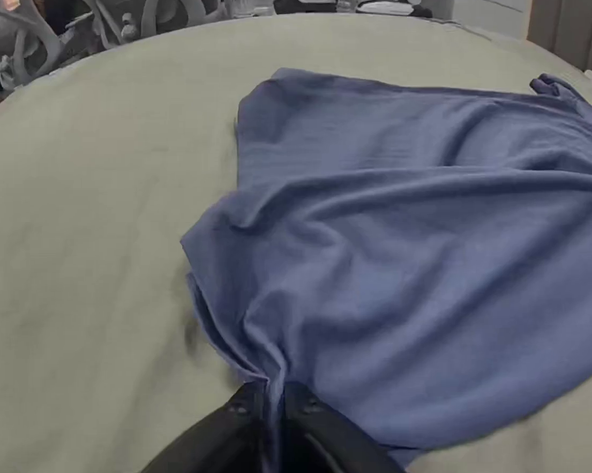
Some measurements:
Query: At what distance from the camera does the spot at x=490, y=173 appear (millimetres)? Leave out the unit.
Result: 173
Query: At what distance from the camera does the spot at x=67, y=401 appear (millimetres)? Leave out the unit.
Result: 101
Query: At what distance from the camera does the spot at x=73, y=170 appear (millimetres)? Leave out the unit.
Result: 232
Query: At what distance from the camera does the spot at x=213, y=401 appear (millimetres)? Leave out the unit.
Result: 108
